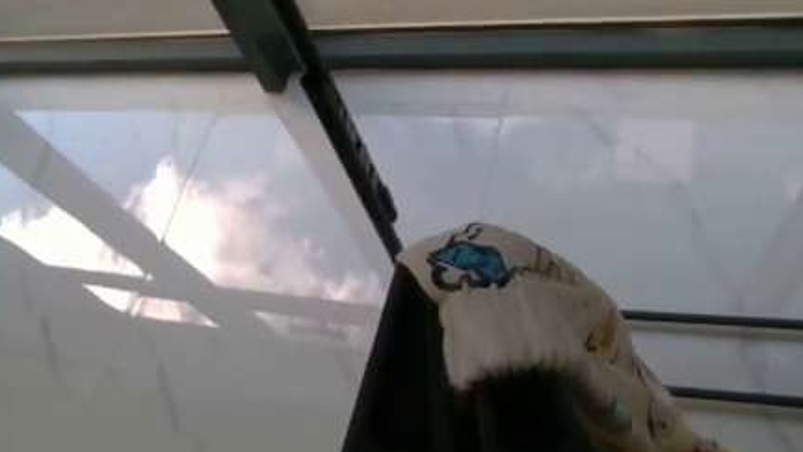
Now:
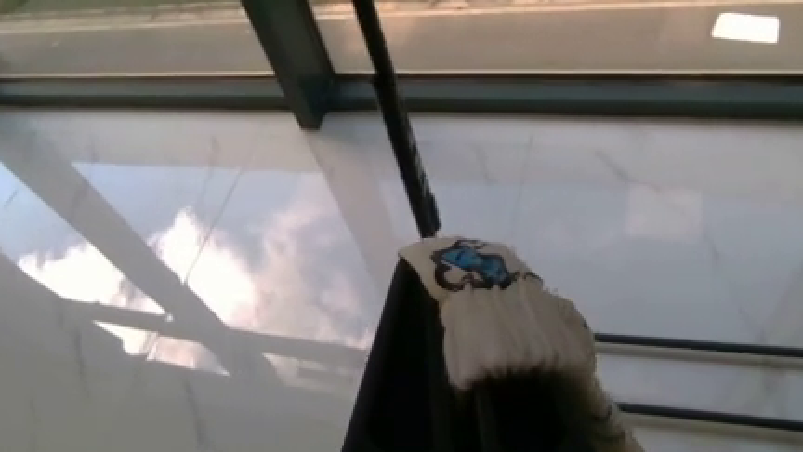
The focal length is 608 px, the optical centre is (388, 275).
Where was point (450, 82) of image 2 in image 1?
[420, 36]
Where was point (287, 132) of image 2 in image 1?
[250, 96]
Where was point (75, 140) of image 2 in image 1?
[31, 108]
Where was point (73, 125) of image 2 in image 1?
[28, 93]
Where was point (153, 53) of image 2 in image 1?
[102, 13]
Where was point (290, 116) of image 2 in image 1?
[253, 78]
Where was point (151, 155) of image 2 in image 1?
[110, 124]
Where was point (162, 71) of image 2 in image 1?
[115, 32]
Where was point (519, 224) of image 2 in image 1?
[493, 190]
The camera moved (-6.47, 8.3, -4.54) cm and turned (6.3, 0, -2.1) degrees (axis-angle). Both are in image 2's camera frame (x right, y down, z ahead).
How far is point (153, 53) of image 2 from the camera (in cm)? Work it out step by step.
In image 1: (102, 13)
Lens distortion: small
With the camera's turn undone = (102, 13) rotated by (-6.3, 0, 2.1) degrees = (122, 79)
Parallax in x = 122 - 153 = -31 px
Pixels from centre = 122 - 388 = -266 px
Depth = (focal length * move right - pixels from centre * move ahead) / parallax = (608 * (-6.47) - (-266) * (-4.54)) / (-31) = (-3933.76 - 1207.64) / (-31) = -5141.4 / (-31) = 165.9 cm
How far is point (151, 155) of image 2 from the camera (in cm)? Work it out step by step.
In image 1: (110, 124)
Lens distortion: small
With the camera's turn undone = (110, 124) rotated by (-6.3, 0, 2.1) degrees = (120, 184)
Parallax in x = 120 - 151 = -31 px
Pixels from centre = 120 - 388 = -268 px
Depth = (focal length * move right - pixels from centre * move ahead) / parallax = (608 * (-6.47) - (-268) * (-4.54)) / (-31) = (-3933.76 - 1216.72) / (-31) = -5150.48 / (-31) = 166.1 cm
